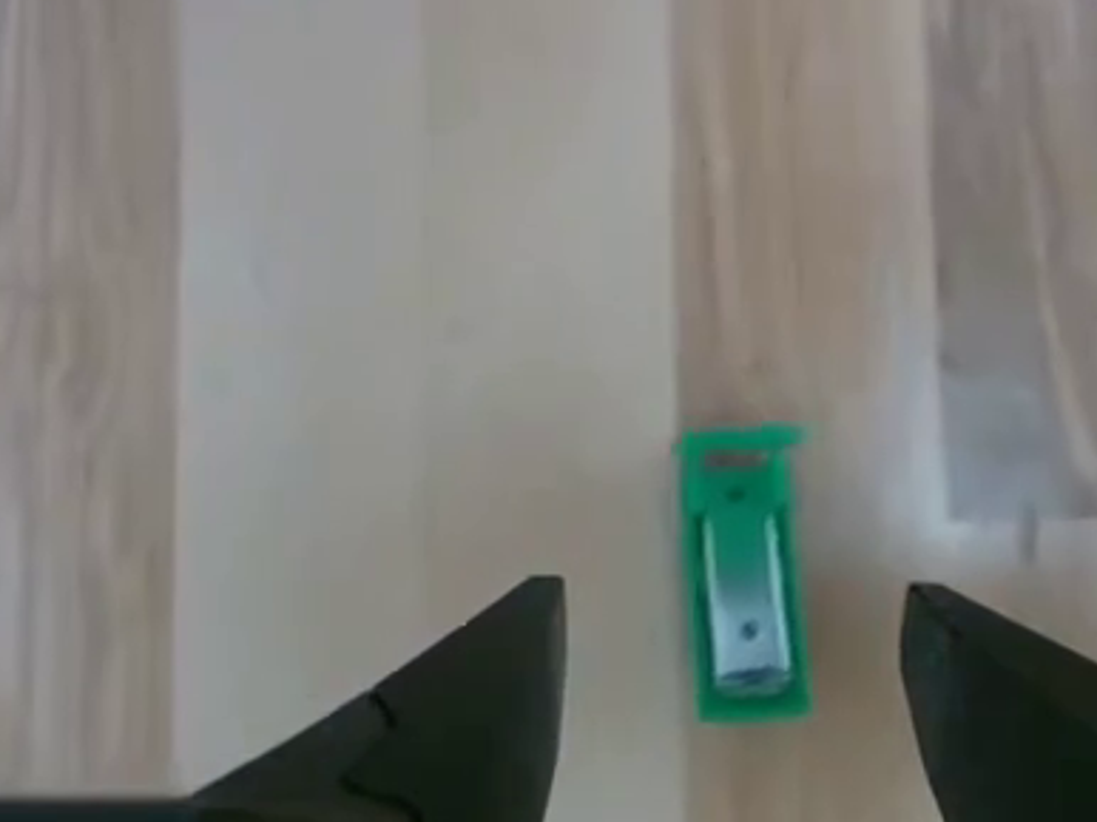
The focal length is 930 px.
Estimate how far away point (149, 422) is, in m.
0.162
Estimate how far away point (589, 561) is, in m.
0.154
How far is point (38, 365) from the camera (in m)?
0.164
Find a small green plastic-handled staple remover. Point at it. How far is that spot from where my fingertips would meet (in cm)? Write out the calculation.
Where the fingertips would meet: pixel (737, 616), depth ≈ 10.9 cm
Small green plastic-handled staple remover: pixel (751, 669), depth ≈ 13.3 cm
Forward = object depth − fingertip depth = 13.3 − 10.9 = 2.4 cm
Right of the fingertips ≈ 0.4 cm
Down from the fingertips ≈ 1.2 cm
Total distance = √(forward² + right² + down²) = √(2.4² + 0.4² + 1.2²) = 2.7 cm
